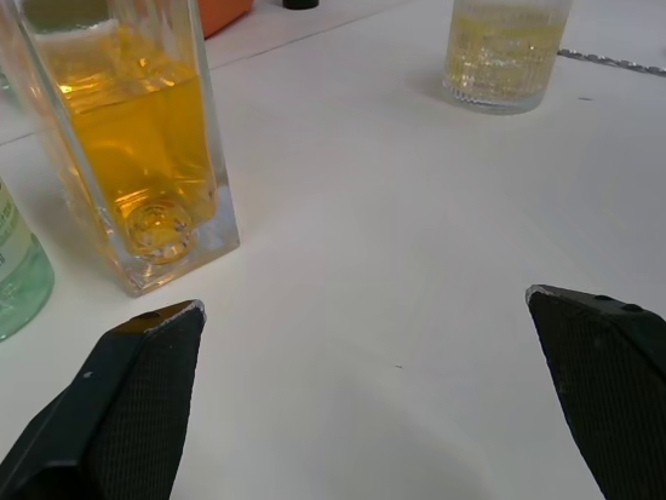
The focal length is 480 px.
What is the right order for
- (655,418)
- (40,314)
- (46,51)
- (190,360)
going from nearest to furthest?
1. (655,418)
2. (190,360)
3. (46,51)
4. (40,314)

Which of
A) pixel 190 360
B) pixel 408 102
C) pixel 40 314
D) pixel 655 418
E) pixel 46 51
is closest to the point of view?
pixel 655 418

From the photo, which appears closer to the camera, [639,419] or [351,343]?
[639,419]

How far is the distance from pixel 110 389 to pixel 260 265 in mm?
151

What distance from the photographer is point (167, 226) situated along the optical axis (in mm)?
191

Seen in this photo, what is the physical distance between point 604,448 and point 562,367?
1.7cm

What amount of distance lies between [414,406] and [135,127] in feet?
0.441

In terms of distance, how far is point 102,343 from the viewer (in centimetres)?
7.4

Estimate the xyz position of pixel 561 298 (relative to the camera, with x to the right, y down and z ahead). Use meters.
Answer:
(0.044, 0.009, 0.093)

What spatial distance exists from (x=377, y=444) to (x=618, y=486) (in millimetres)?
83

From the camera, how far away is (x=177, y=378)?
0.277 feet

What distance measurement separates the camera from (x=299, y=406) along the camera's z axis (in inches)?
6.27

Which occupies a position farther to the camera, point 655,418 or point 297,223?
point 297,223

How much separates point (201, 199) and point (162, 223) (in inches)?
0.72

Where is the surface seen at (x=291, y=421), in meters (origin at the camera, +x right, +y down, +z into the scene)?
(-0.014, 0.056, 0.155)

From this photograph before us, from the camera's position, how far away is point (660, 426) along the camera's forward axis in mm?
64

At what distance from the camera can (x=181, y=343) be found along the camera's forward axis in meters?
0.089

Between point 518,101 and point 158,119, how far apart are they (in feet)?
0.753

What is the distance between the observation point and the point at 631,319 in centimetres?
7.6

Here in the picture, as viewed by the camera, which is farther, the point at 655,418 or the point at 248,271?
the point at 248,271

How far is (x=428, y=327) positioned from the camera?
184mm

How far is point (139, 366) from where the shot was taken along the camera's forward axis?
2.74 inches

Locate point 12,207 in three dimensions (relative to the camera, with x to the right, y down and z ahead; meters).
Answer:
(-0.122, -0.016, 0.179)
